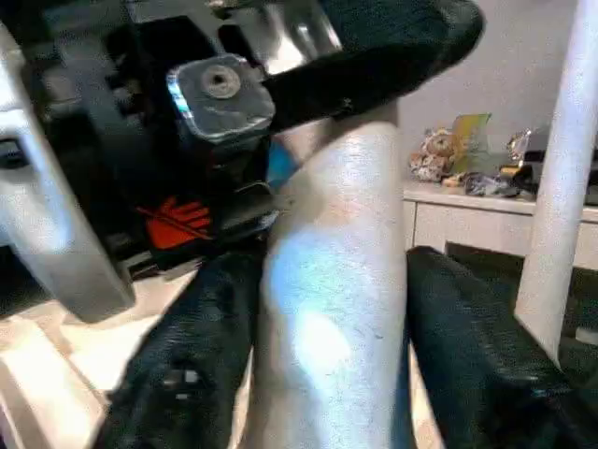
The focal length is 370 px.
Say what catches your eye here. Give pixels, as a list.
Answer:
- tube (327,327)

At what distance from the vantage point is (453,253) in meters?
0.692
